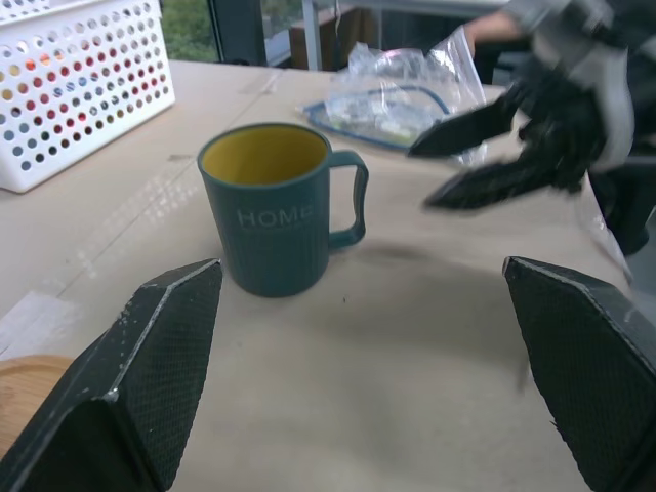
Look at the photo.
How far does the camera sit from the surface at <380, 398>? Somewhere near 20.8 cm.
Estimate the real-world distance between the mug at <274, 210> and the surface at <573, 289>. About 17.0 cm apart.
